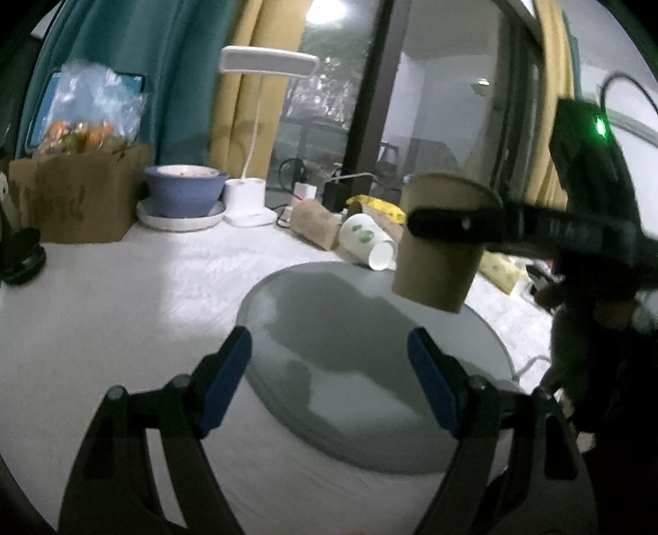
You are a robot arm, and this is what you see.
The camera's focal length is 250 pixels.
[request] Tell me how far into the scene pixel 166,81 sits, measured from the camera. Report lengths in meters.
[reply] 0.331 meters
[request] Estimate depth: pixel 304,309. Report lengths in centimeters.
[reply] 25.4 centimeters
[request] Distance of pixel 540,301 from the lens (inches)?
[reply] 4.8 inches
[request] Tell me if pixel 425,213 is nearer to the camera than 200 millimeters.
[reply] Yes
